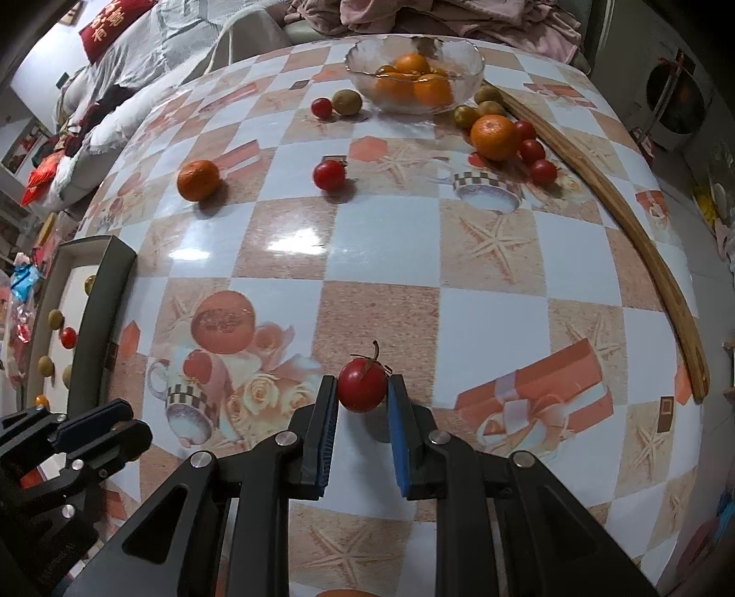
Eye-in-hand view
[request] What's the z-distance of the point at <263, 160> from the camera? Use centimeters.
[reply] It's 20.7 centimeters away.
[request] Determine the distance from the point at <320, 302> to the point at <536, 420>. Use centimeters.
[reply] roughly 13.7 centimeters
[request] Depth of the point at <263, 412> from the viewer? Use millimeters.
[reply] Roughly 145 millimeters from the viewpoint.
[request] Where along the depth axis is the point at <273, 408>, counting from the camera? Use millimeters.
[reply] Estimated at 145 millimeters.
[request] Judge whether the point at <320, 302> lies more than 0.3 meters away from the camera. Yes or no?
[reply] no
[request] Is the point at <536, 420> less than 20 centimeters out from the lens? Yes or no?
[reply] yes
